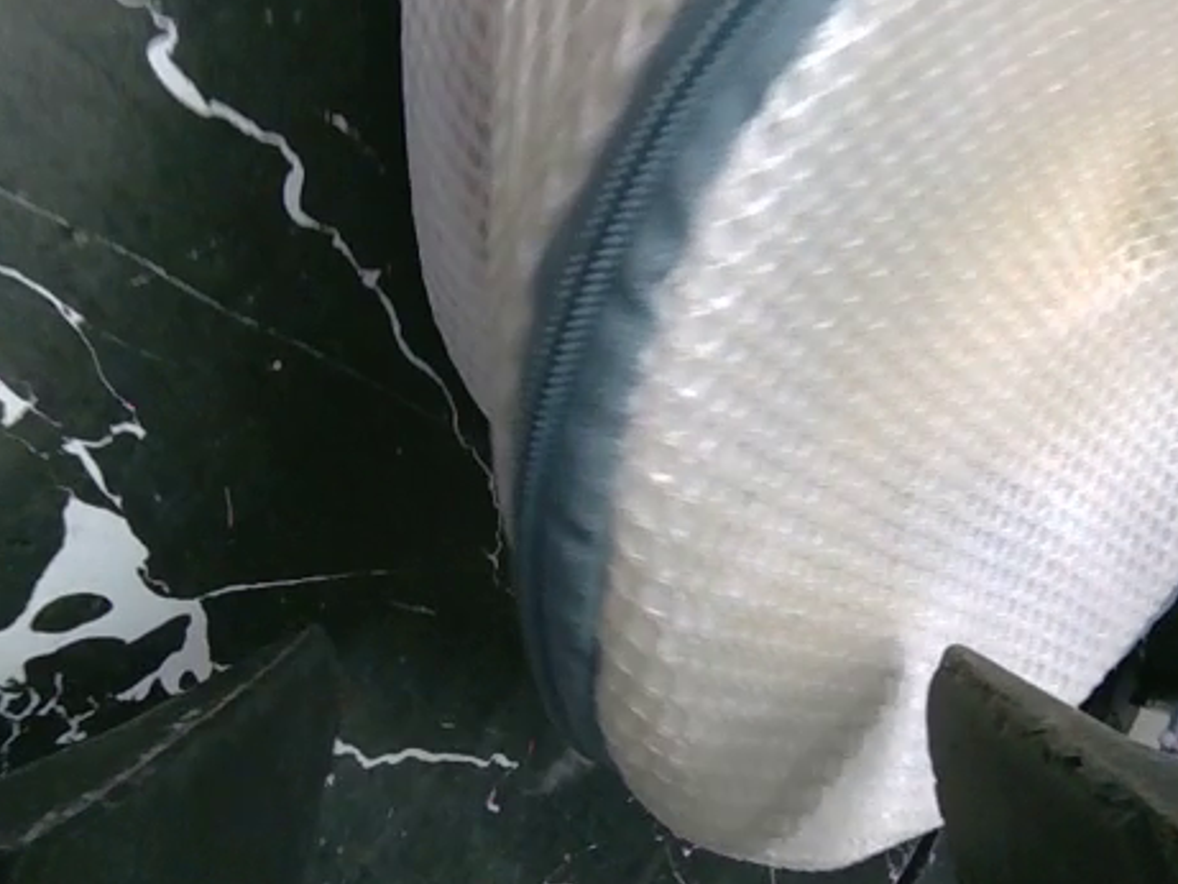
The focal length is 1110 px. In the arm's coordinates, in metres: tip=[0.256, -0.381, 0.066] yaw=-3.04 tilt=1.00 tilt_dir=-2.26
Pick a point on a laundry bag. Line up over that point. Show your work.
Laundry bag: pixel (910, 180)
Where the gripper would land: (625, 660)
Offset right in the picture ≈ 0.000 m
Offset up in the picture ≈ 0.061 m
Picture right, in the arm's axes = (cos(yaw), sin(yaw)) = (cos(-3.04), sin(-3.04)) = (-0.995, -0.101)
Picture up, in the arm's axes = (-sin(yaw), cos(yaw)) = (0.101, -0.995)
Move = offset right · picture right + offset up · picture up = 0.000 · (-0.995, -0.101) + 0.061 · (0.101, -0.995) = (0.006, -0.061) m
Goal = tip + move = (0.256, -0.381) + (0.006, -0.061) = (0.262, -0.442) m
Length of the move = √(0.006² + (-0.061)²) = 0.061 m
Lined up to begin with (within 0.02 m)? 0.061 ≥ 0.02, so no
